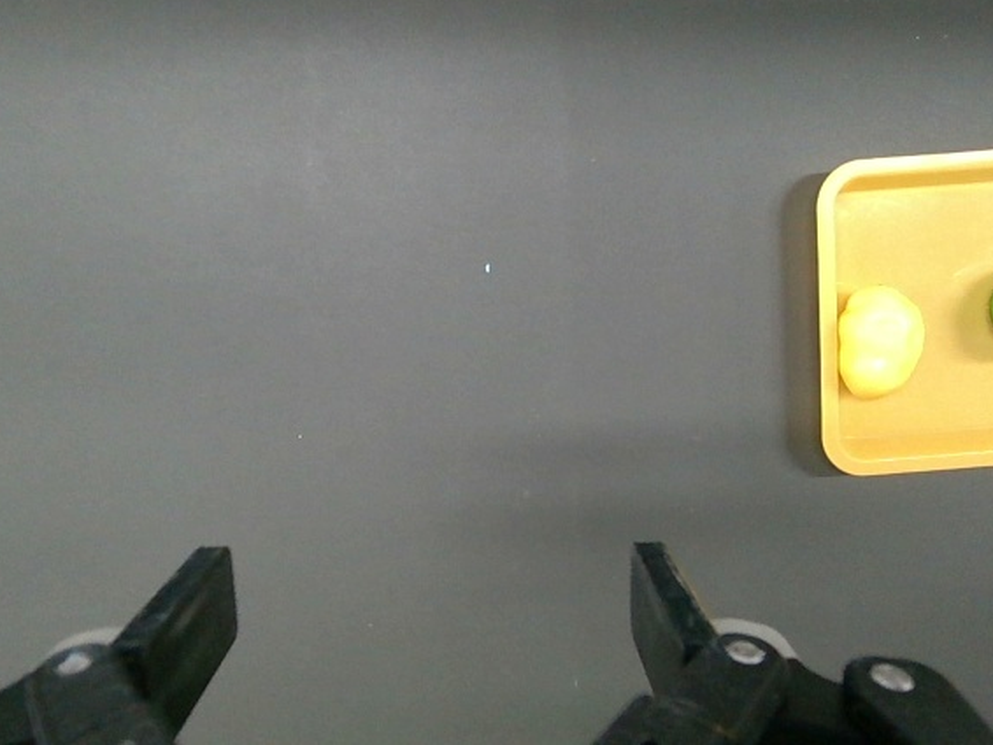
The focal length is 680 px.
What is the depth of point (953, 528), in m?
0.608
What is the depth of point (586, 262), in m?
0.581
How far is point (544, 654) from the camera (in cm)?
61.6
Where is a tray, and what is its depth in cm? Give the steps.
Location: (934, 227)
Edges: (923, 156), (931, 469)
Apparent span = √((931 - 923)² + (469 - 156)²) = 313 px
Physical span ≈ 26.2 cm
Distance from the camera = focal length · physical span / apparent span = 680 · 26.2 / 313 = 56.9 cm
